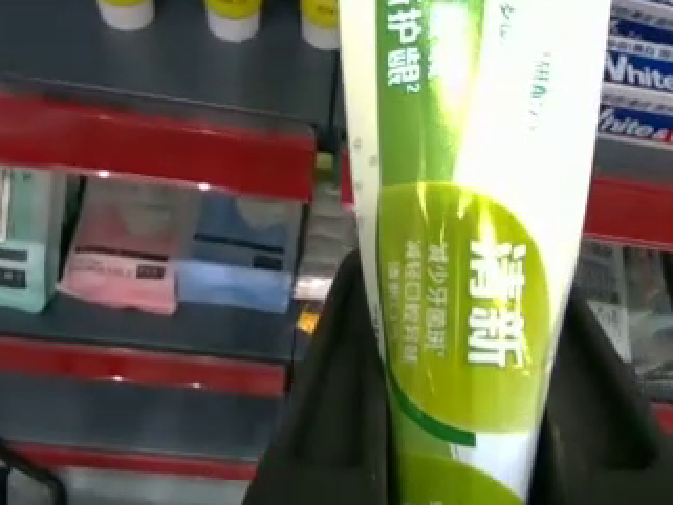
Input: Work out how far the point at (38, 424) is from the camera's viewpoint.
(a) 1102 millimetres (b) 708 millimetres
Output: (a) 1102 millimetres
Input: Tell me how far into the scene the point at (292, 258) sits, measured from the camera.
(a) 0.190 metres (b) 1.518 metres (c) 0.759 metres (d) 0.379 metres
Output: (c) 0.759 metres
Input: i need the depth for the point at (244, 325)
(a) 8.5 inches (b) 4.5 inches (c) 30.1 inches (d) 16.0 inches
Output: (c) 30.1 inches
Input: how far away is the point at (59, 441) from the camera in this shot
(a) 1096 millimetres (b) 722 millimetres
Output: (a) 1096 millimetres
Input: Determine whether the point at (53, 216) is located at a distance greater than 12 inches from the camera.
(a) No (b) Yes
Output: (b) Yes
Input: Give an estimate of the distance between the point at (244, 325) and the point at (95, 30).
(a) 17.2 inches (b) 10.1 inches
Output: (a) 17.2 inches
